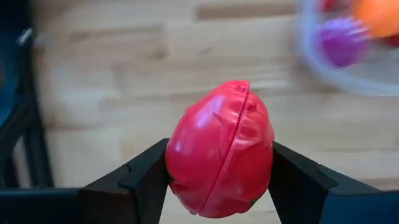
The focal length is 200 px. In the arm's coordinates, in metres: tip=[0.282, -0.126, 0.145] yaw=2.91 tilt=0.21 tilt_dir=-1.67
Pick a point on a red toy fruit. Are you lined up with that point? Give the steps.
Red toy fruit: at (219, 149)
Spot straight below the gripper: (219, 148)
Gap right in the image ≈ -0.001 m
Gap up in the image ≈ 0.009 m
Image right, in the arm's axes = (cos(yaw), sin(yaw)) = (cos(2.91), sin(2.91)) = (-0.973, 0.230)
Image up, in the arm's axes = (-sin(yaw), cos(yaw)) = (-0.230, -0.973)
Move = gap right * image right + gap up * image up = -0.001 * (-0.973, 0.230) + 0.009 * (-0.230, -0.973) = (-0.001, -0.009) m
Target = tip + move = (0.282, -0.126) + (-0.001, -0.009) = (0.281, -0.135) m
Distance to move = sqrt((-0.001)^2 + (-0.009)^2) = 0.009 m
Lined up (within 0.02 m)? 0.009 < 0.02, so yes
